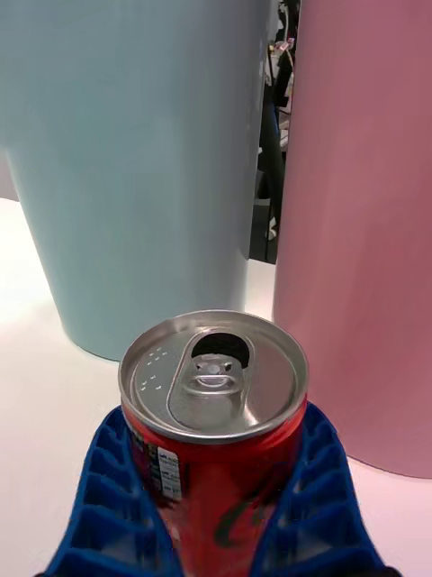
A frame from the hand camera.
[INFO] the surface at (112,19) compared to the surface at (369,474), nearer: the surface at (112,19)
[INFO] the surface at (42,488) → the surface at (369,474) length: 16.2 centimetres
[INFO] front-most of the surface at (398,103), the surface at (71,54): the surface at (398,103)
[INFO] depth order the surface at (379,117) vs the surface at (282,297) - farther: the surface at (282,297)
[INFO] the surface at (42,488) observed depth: 17.0 centimetres
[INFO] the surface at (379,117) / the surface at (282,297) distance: 9.8 centimetres
